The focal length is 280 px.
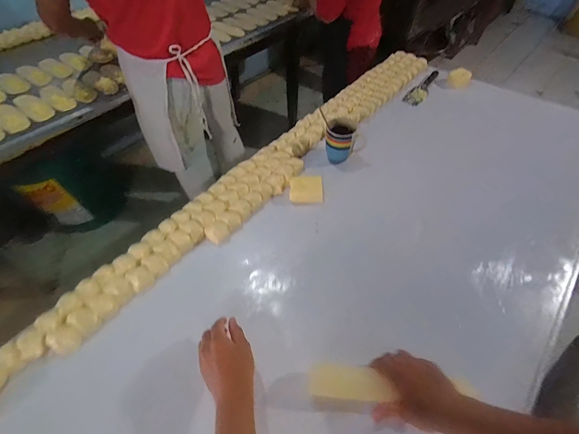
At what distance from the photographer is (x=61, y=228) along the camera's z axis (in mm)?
1535

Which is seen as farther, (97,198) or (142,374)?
(97,198)

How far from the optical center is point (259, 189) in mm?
729

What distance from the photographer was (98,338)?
56.1 cm

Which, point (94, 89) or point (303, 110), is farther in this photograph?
point (303, 110)

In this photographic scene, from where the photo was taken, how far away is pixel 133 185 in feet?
6.00

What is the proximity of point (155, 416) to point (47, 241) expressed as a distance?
4.700 feet

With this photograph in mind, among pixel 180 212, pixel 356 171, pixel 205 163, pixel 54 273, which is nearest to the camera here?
pixel 180 212

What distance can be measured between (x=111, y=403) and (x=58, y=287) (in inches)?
52.71

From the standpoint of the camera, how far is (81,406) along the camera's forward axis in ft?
1.73

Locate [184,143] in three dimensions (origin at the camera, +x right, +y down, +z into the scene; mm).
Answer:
(-444, -310, 1194)

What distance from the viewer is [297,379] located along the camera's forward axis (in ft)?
1.69

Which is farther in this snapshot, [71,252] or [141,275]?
[71,252]

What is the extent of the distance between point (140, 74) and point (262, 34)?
652 mm

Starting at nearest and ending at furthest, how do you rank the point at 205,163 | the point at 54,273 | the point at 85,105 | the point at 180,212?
the point at 180,212 → the point at 85,105 → the point at 205,163 → the point at 54,273

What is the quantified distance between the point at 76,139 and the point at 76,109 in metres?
0.68

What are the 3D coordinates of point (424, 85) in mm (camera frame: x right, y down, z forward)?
(501, -487, 1050)

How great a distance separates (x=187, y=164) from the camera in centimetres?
128.5

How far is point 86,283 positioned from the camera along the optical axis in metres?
0.60

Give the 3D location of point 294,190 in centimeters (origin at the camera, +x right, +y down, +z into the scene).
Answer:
(1.2, -6.9, 74.4)

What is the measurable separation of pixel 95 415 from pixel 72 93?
108.8 cm

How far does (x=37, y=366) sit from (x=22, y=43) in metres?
1.50

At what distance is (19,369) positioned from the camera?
51.4 cm
